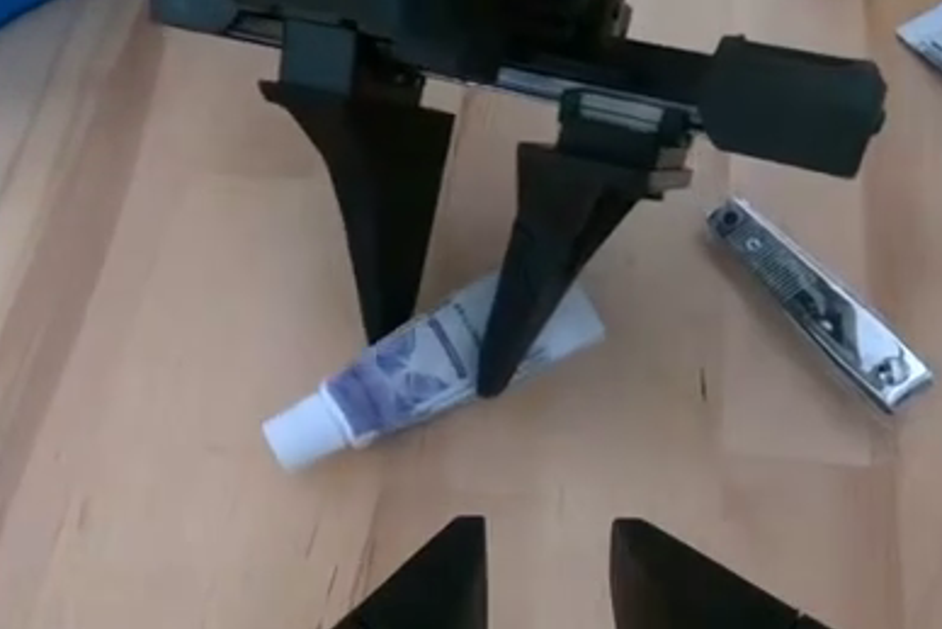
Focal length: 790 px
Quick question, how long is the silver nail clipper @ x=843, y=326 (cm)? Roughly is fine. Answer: Taking its longest dimension, the silver nail clipper @ x=843, y=326 measures about 8 cm.
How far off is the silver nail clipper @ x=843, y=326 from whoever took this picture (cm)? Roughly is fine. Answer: The camera's distance to the silver nail clipper @ x=843, y=326 comes out to 22 cm.
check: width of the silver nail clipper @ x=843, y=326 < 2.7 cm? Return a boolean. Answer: true
